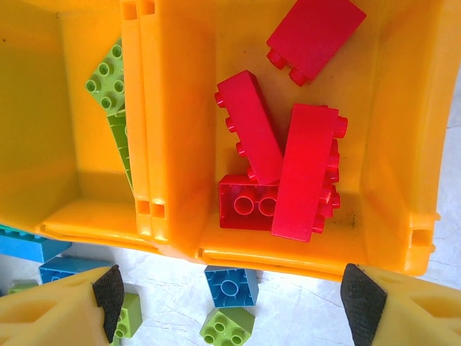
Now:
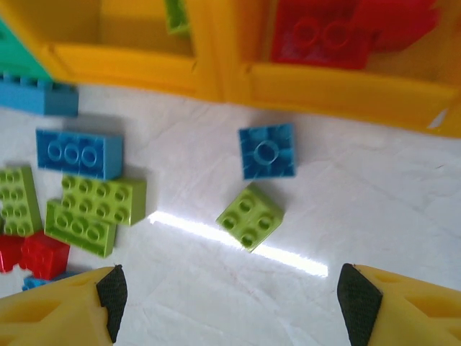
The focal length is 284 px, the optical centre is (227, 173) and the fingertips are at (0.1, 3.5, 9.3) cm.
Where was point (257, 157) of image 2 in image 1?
[223, 289]
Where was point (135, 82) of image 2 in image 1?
[114, 243]
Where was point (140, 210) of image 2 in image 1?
[137, 320]
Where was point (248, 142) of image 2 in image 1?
[214, 276]
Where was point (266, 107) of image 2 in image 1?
[222, 264]
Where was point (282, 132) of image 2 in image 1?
[239, 273]
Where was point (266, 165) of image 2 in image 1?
[231, 296]
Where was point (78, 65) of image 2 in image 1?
[67, 233]
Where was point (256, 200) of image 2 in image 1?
[228, 320]
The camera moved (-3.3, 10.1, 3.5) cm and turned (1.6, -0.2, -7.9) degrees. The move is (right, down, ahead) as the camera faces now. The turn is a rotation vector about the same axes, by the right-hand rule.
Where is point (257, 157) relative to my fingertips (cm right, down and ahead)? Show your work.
Same point in image 1: (223, 289)
Lens distortion: small
Without the rotation = (223, 289) rotated by (-1.6, 0.2, 7.9) degrees = (207, 297)
Shift in y = 297 - 157 = 140 px
Pixels from centre = 297 - 173 = 124 px
Depth = (focal length * move down - pixels from centre * move ahead) / shift = (284 * 10.1 - 124 * 3.5) / 140 = (2868.4 - 434) / 140 = 2434.4 / 140 = 17.4 cm
Right of the camera = (x - centre x) * depth / focal length = (257 - 227) * 17.4 / 284 = 1.8 cm
Down from the camera = (y - centre y) * depth / focal length = (157 - 173) * 17.4 / 284 = -1.0 cm
From the fingertips = (right, down, depth) - fingertips = (1.8, -1.0, 17.4) - (0.1, 3.5, 9.3) = (1.7, -4.5, 8.1) cm
Between the fingers? no
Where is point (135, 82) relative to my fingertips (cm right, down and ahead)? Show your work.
Same point in image 1: (114, 243)
Lens distortion: small
Without the rotation = (114, 243) rotated by (-1.6, 0.2, 7.9) degrees = (105, 235)
Shift in y = 235 - 82 = 153 px
Pixels from centre = 235 - 173 = 62 px
Depth = (focal length * move down - pixels from centre * move ahead) / shift = (284 * 10.1 - 62 * 3.5) / 153 = (2868.4 - 217) / 153 = 2651.4 / 153 = 17.3 cm
Right of the camera = (x - centre x) * depth / focal length = (135 - 227) * 17.3 / 284 = -5.6 cm
Down from the camera = (y - centre y) * depth / focal length = (82 - 173) * 17.3 / 284 = -5.5 cm
From the fingertips = (right, down, depth) - fingertips = (-5.6, -5.5, 17.3) - (0.1, 3.5, 9.3) = (-5.7, -9.0, 8.0) cm
Between the fingers? no
